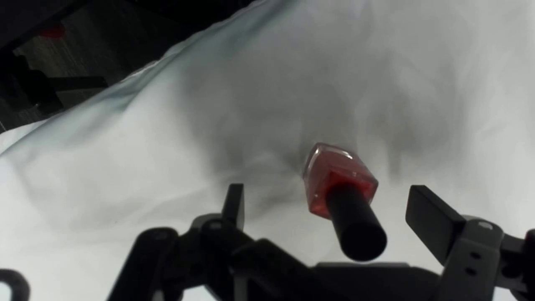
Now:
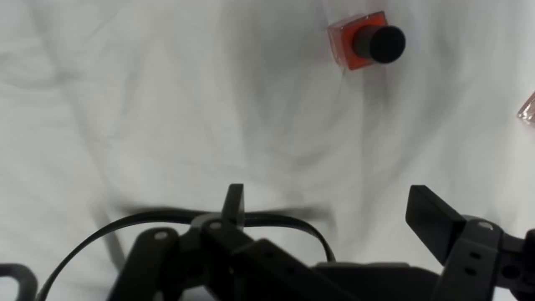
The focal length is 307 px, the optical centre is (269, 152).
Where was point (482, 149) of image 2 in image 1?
out of view
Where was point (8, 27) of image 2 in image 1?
[204, 165]
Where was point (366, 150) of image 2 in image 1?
out of view
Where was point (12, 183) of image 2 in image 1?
out of view
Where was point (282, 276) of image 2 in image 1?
on the gripper
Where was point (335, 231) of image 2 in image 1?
out of view
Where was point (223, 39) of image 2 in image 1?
[464, 121]
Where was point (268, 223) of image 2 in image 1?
out of view
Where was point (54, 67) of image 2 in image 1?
[256, 196]
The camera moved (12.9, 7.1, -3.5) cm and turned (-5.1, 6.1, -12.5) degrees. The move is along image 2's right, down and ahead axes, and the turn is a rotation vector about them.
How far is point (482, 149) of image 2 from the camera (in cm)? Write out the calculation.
In image 1: out of view, so can't triangulate
Depth by eye ≈ 24.6 cm
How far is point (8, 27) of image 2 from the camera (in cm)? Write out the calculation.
In image 1: (204, 165)
Lens distortion: small
Without the rotation = (204, 165) rotated by (5.1, -6.1, 12.5) degrees = (171, 119)
Parallax in x = 171 - 8 = 163 px
Pixels from centre = 171 - 269 = -98 px
Depth = (focal length · move right - pixels from centre · move ahead) / parallax = (307 · 12.9 - (-98) · (-3.5)) / 163 = (3960.3 - 343) / 163 = 3617.3 / 163 = 22.2 cm
